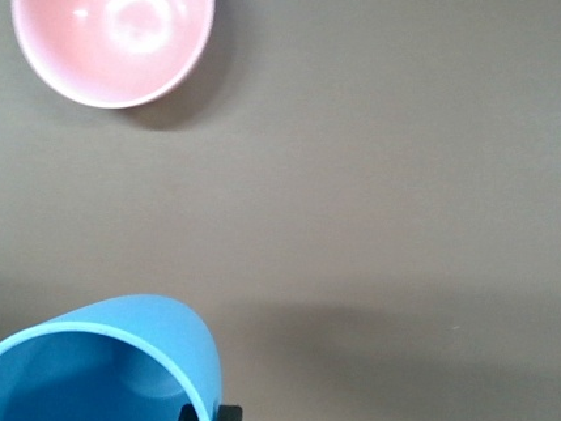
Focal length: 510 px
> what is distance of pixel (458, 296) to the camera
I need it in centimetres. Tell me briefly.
Pixel (458, 296) sits about 39.1cm away.
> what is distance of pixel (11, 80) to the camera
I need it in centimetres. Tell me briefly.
Pixel (11, 80) sits about 39.4cm away.
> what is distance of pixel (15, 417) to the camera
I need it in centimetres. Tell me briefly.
Pixel (15, 417) sits about 16.8cm away.
